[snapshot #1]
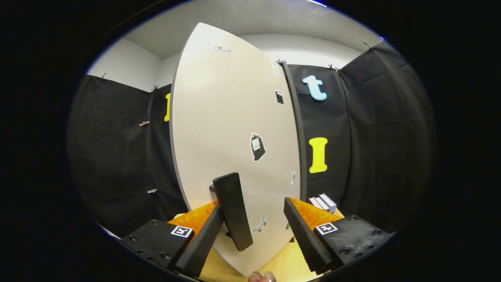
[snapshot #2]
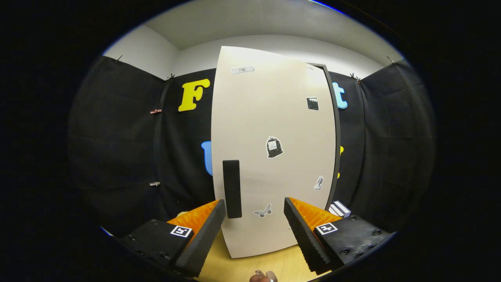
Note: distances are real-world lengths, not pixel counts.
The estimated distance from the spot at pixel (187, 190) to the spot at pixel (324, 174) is 102 centimeters.
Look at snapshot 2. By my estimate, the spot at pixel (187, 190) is 92 centimeters from the camera.
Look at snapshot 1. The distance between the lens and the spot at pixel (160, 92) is 101 centimeters.
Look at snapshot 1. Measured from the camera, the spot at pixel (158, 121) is 97 centimeters away.
